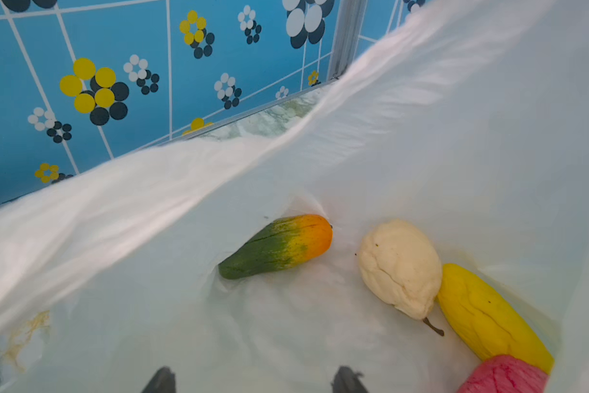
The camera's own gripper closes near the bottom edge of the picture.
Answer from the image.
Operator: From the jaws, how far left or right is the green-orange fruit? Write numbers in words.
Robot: Right by forty-eight millimetres.
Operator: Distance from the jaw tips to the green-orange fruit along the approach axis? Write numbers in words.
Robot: Two hundred seventeen millimetres.
